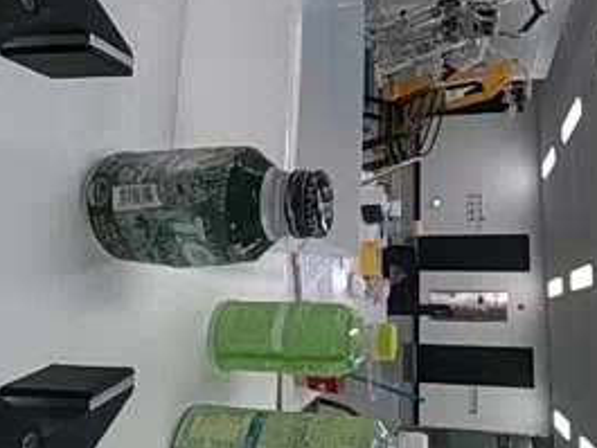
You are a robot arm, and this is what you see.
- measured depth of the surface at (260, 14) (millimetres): 469
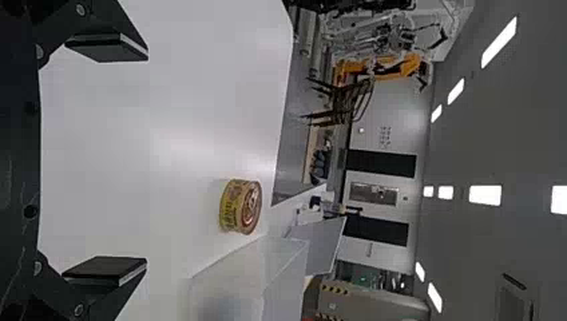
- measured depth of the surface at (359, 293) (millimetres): 7515
